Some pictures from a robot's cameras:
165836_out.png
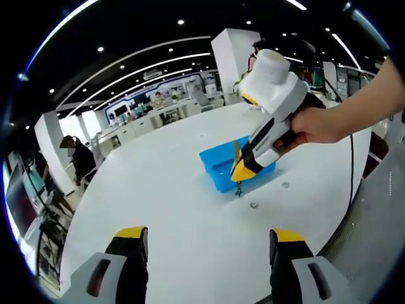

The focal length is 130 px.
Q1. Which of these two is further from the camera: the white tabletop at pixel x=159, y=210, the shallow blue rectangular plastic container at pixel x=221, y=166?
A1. shallow blue rectangular plastic container

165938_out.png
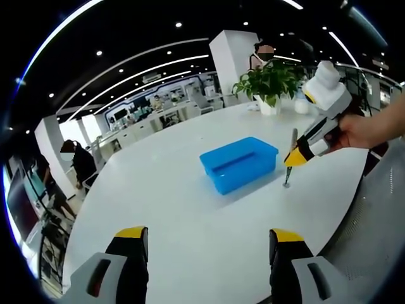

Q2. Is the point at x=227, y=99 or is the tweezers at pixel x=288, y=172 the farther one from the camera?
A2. point at x=227, y=99

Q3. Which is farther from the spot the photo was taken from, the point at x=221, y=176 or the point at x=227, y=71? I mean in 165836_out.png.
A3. point at x=227, y=71

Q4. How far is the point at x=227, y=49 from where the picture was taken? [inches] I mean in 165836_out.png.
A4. 86.6

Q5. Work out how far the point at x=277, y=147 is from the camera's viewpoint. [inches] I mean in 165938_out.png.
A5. 15.7

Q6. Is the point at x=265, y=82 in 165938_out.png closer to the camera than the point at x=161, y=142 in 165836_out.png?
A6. Yes

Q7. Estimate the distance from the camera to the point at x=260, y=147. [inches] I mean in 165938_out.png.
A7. 13.9

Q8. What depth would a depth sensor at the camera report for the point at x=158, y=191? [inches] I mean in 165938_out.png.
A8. 14.3

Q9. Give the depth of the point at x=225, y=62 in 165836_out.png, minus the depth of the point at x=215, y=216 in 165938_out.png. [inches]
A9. 90.7

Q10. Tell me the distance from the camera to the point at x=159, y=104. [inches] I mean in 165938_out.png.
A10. 182.3

